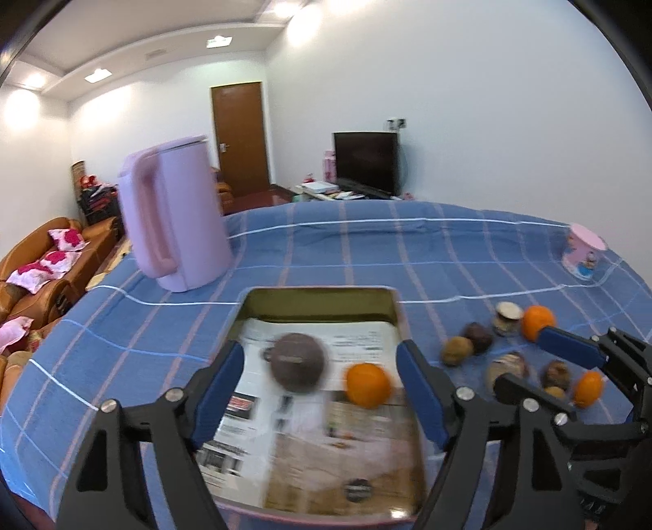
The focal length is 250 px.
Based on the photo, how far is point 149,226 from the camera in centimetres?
23.3

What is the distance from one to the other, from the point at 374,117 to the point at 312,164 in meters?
1.250

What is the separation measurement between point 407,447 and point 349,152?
2.000 meters

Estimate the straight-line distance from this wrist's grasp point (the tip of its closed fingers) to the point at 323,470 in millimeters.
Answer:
94

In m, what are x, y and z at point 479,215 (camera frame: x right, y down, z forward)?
(0.299, -0.118, 0.383)

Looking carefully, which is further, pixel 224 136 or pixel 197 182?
pixel 224 136

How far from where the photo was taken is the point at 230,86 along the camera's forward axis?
2.961 metres

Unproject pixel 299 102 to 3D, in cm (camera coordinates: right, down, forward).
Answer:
(-23.6, -216.9, 249.6)

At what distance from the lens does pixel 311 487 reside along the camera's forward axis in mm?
120

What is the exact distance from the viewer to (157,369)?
0.203 meters

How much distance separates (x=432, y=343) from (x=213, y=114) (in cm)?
430.5

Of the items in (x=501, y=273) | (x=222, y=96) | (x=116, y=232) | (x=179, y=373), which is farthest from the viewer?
(x=222, y=96)

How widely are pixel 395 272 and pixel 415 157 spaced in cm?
145.1

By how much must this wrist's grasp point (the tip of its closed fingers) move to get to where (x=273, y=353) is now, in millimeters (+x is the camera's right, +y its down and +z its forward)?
(-33, 20, 46)

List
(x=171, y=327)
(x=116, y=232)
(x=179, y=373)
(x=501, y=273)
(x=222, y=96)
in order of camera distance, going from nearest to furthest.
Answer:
(x=179, y=373)
(x=171, y=327)
(x=501, y=273)
(x=116, y=232)
(x=222, y=96)

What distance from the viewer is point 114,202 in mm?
2570

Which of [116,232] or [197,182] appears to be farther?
[116,232]

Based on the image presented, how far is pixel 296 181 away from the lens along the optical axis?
3.295 metres

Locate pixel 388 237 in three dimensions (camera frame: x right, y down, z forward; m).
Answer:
(0.112, -0.067, 0.388)

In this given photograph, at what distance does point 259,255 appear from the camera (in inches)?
15.69

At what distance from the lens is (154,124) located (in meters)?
2.672

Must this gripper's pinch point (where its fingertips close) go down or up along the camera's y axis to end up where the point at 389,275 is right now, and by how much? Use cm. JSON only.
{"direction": "up", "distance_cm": 3.9}

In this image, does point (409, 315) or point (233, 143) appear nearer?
point (409, 315)

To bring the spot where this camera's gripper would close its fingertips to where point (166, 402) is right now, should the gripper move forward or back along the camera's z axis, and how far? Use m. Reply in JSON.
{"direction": "back", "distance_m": 0.066}

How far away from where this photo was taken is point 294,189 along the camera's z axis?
135.90 inches

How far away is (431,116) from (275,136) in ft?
9.967

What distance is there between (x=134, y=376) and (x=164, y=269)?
0.139 metres
